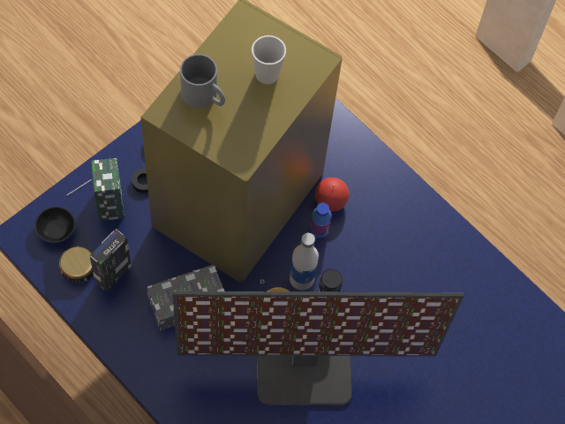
- shallower of the box at pixel (110, 260) and the point at (46, 313): the box at pixel (110, 260)
- closer: the bowl at pixel (55, 224) or the cup at pixel (267, 58): the cup
- depth to the point at (9, 16): 427 cm
- the point at (98, 265) vs the point at (526, 76) farther: the point at (526, 76)
- distance from camera to the can at pixel (76, 264): 306 cm
- the point at (247, 204) depth from viewpoint: 272 cm
- the point at (381, 394) depth: 299 cm
- the point at (161, 72) depth value: 421 cm
